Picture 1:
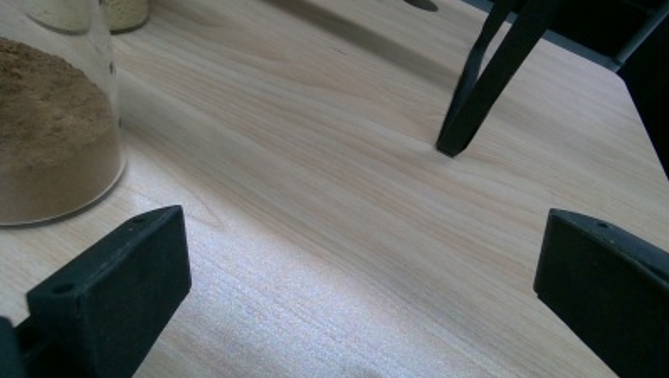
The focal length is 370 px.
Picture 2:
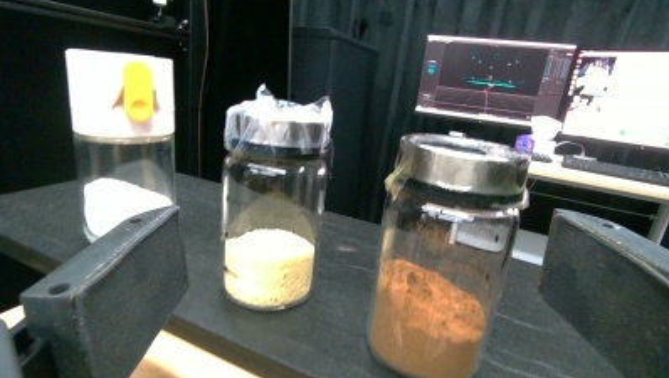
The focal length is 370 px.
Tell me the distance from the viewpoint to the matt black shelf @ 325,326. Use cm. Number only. 19.7
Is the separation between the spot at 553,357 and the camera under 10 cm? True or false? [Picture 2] false
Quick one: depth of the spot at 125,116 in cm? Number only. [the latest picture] 21.3
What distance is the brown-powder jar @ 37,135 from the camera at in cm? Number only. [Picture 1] 9.7
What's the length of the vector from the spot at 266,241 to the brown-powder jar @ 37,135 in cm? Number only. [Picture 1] 7.6
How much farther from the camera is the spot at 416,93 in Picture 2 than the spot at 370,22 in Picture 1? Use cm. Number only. 172.9
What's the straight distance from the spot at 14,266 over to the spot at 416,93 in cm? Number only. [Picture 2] 188.1
